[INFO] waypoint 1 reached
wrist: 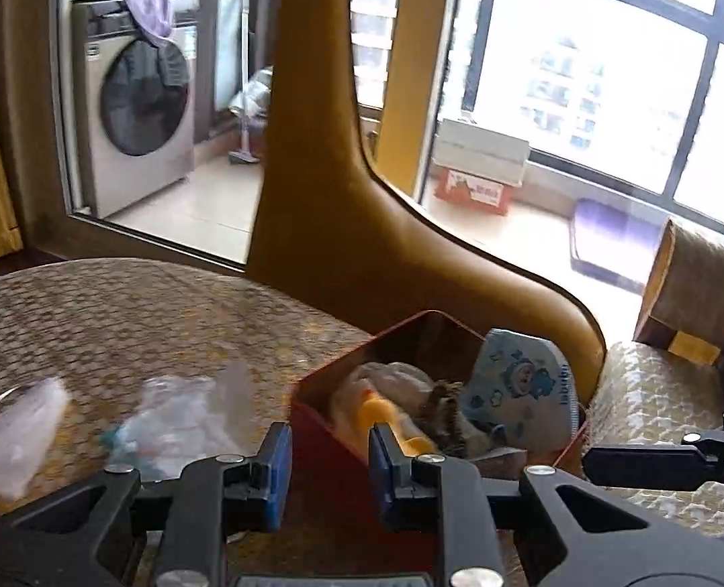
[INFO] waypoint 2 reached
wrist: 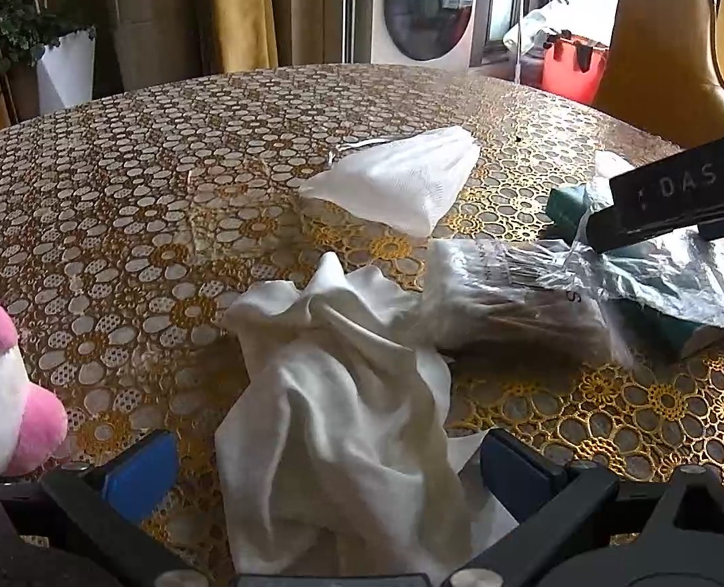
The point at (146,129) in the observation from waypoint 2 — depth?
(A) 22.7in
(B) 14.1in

B

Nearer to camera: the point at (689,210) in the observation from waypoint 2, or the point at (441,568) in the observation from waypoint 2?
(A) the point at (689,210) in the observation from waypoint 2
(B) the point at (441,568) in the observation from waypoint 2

B

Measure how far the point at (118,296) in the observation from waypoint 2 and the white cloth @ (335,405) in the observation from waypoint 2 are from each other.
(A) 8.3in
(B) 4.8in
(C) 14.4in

B

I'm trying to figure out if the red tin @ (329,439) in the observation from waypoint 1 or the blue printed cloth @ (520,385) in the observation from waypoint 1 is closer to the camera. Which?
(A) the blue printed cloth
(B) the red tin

B

